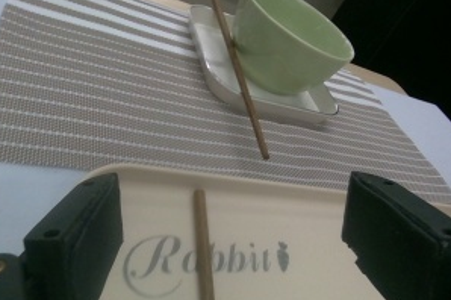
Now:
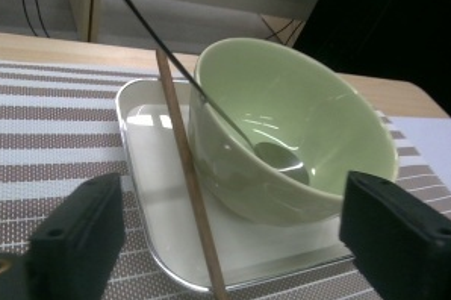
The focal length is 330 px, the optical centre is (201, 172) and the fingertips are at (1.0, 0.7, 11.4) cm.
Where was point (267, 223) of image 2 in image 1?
[280, 91]
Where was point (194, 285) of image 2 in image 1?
[232, 89]
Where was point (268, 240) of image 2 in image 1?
[279, 102]
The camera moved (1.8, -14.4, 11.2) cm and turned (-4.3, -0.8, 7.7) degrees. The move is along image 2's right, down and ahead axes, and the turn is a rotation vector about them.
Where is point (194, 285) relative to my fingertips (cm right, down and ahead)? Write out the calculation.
Same point in image 1: (232, 89)
Lens distortion: small
Corrected for the turn = (232, 89) rotated by (4.3, 0.8, -7.7) degrees = (224, 58)
Parallax in y = 58 - 285 = -227 px
Pixels from centre = 58 - 172 = -114 px
Depth = (focal length * move down - pixels from centre * move ahead) / parallax = (330 * (-14.4) - (-114) * 11.2) / (-227) = (-4752 - (-1276.8)) / (-227) = -3475.2 / (-227) = 15.3 cm
Right of the camera = (x - centre x) * depth / focal length = (194 - 201) * 15.3 / 330 = -0.3 cm
Down from the camera = (y - centre y) * depth / focal length = (285 - 172) * 15.3 / 330 = 5.2 cm
Offset = (right, down, depth) - fingertips = (-0.3, 5.2, 15.3) - (1.0, 0.7, 11.4) = (-1.3, 4.5, 3.9) cm
Would the fingertips close on that exact spot? no
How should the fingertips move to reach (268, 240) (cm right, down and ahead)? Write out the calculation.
Same point in image 1: (279, 102)
Lens distortion: small
Corrected for the turn = (279, 102) rotated by (4.3, 0.8, -7.7) degrees = (273, 65)
Parallax in y = 65 - 240 = -175 px
Pixels from centre = 65 - 172 = -107 px
Depth = (focal length * move down - pixels from centre * move ahead) / parallax = (330 * (-14.4) - (-107) * 11.2) / (-175) = (-4752 - (-1198.4)) / (-175) = -3553.6 / (-175) = 20.3 cm
Right of the camera = (x - centre x) * depth / focal length = (268 - 201) * 20.3 / 330 = 4.1 cm
Down from the camera = (y - centre y) * depth / focal length = (240 - 172) * 20.3 / 330 = 4.2 cm
Offset = (right, down, depth) - fingertips = (4.1, 4.2, 20.3) - (1.0, 0.7, 11.4) = (3.1, 3.5, 8.9) cm
Would the fingertips close on that exact spot? no
